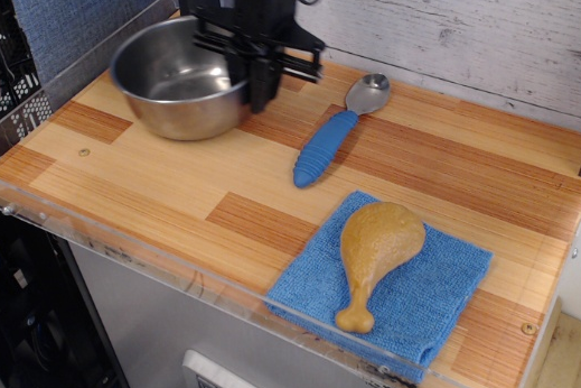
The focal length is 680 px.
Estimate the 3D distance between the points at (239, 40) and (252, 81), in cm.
3.9
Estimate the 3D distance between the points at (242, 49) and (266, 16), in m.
0.040
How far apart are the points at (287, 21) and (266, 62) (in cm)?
3.5
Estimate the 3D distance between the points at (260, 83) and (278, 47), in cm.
2.9
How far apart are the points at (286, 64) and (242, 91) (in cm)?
4.3
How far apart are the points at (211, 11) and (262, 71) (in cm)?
5.8
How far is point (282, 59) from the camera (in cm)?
48.4
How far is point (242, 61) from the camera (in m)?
0.489
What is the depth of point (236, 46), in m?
0.487
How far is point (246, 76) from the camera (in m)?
0.506
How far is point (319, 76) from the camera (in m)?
0.485
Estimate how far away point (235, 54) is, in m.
0.485
